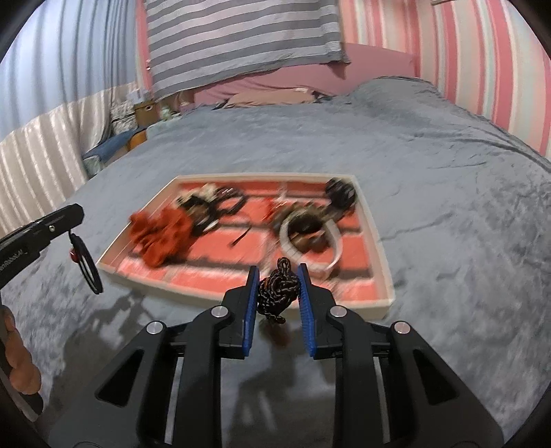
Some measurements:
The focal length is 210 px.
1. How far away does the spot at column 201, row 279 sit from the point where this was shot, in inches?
Maybe 8.8 inches.
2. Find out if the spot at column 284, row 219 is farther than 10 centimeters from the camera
yes
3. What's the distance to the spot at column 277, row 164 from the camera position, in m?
I'd say 0.464 meters.
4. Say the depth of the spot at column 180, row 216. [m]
Its depth is about 0.262 meters.
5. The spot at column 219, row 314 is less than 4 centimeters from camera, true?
no
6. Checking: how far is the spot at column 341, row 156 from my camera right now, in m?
It's 0.490 meters away.
